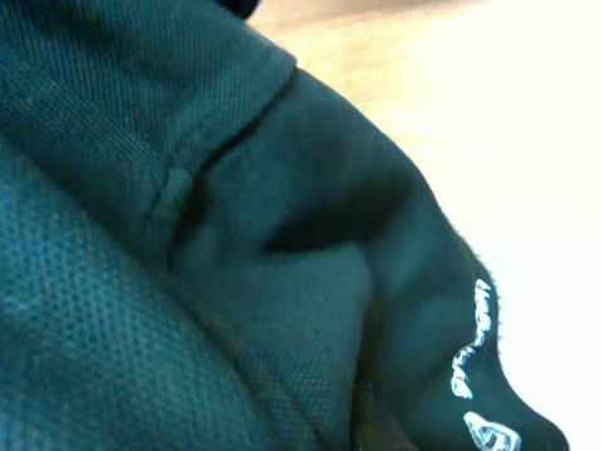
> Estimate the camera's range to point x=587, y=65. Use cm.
Approximately 29.7cm.
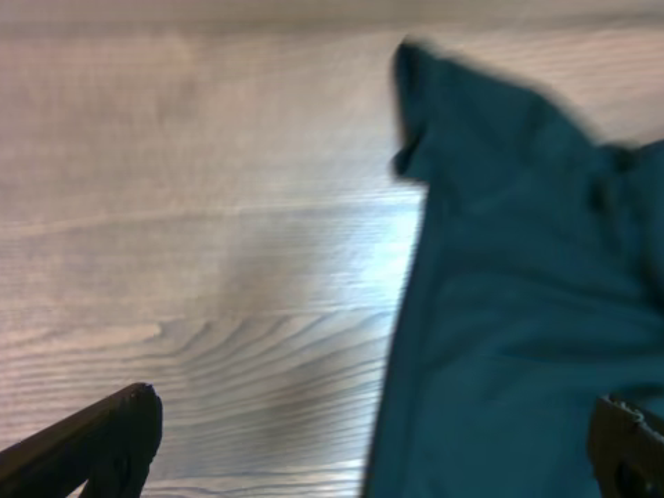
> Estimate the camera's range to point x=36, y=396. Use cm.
Approximately 37.6cm.
